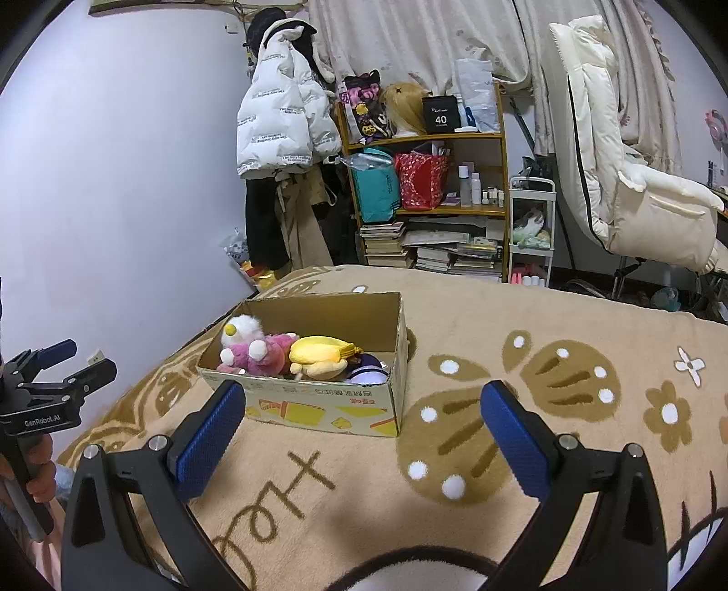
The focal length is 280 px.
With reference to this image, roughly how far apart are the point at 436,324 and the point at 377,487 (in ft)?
0.958

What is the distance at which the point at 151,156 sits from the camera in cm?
84.9

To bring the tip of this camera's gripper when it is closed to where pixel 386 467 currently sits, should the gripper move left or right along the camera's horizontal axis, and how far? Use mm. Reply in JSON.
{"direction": "right", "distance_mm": 25}

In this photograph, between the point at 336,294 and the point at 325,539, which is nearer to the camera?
the point at 325,539

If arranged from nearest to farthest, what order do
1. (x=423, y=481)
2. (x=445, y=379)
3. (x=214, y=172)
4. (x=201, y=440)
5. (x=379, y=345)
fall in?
(x=201, y=440), (x=423, y=481), (x=445, y=379), (x=379, y=345), (x=214, y=172)

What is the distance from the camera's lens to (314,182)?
1.216 metres

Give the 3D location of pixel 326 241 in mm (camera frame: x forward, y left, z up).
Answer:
(1345, 176, 294)

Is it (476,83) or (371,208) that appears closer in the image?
(476,83)

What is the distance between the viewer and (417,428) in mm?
305

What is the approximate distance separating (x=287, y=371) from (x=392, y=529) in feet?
0.690

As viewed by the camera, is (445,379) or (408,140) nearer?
(445,379)

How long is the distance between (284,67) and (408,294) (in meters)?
1.059

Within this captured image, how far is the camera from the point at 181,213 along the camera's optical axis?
1056 millimetres

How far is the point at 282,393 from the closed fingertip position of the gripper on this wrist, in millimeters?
181

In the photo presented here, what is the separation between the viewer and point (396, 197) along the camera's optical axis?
1.157 metres

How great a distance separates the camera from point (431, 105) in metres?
0.900

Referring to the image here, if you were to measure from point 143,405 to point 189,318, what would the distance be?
919 mm

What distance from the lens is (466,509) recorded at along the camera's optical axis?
206mm

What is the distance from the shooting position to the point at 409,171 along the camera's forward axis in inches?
42.21

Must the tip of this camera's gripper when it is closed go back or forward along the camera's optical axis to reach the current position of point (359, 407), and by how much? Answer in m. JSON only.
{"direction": "forward", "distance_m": 0.137}

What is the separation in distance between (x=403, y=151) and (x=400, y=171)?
9.6cm

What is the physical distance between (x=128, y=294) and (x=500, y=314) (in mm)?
1324

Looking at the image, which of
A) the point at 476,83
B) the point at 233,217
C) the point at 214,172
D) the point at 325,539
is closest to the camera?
the point at 325,539

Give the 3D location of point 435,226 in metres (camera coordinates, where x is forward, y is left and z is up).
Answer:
(1.211, -0.329, 0.342)

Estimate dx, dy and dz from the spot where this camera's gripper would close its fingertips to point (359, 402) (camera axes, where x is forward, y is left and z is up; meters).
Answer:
(0.130, 0.005, -0.061)

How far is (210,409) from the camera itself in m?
0.077

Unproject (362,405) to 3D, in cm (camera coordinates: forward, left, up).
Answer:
(26.2, 0.0, -10.2)
